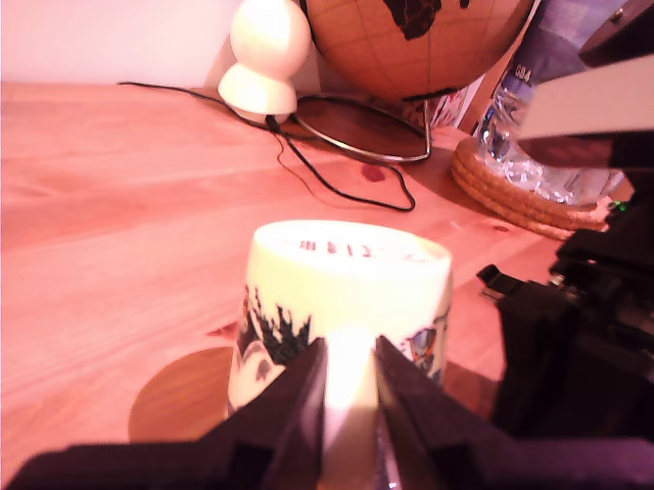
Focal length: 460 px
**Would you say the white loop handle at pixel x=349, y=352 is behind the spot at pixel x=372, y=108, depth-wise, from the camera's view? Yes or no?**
No.

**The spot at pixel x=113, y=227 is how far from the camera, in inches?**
The depth is 11in.

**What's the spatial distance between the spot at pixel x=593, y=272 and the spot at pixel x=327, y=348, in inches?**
Straight line: 5in.

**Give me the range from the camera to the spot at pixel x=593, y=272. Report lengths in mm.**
Roughly 178mm from the viewpoint.

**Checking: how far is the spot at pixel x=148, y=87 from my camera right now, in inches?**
Somewhere near 18in.

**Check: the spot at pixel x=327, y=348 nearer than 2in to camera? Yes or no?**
No.

